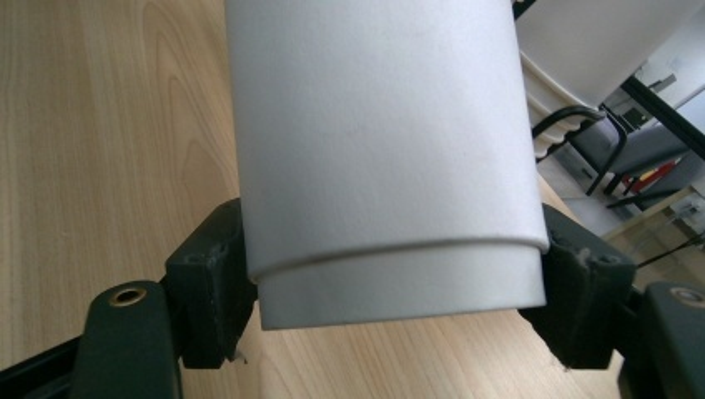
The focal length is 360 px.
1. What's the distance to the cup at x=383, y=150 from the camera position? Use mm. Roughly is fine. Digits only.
60
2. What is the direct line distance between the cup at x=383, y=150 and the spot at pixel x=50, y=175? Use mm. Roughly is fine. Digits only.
167
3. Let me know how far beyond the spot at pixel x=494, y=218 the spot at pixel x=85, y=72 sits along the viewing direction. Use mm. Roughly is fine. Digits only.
141
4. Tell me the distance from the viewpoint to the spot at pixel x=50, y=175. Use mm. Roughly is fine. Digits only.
157
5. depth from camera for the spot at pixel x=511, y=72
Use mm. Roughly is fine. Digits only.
73
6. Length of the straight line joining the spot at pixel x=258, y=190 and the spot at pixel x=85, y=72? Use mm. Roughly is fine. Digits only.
202
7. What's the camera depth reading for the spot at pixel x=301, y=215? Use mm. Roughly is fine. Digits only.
62
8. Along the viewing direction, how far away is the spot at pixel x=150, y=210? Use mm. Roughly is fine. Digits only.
170
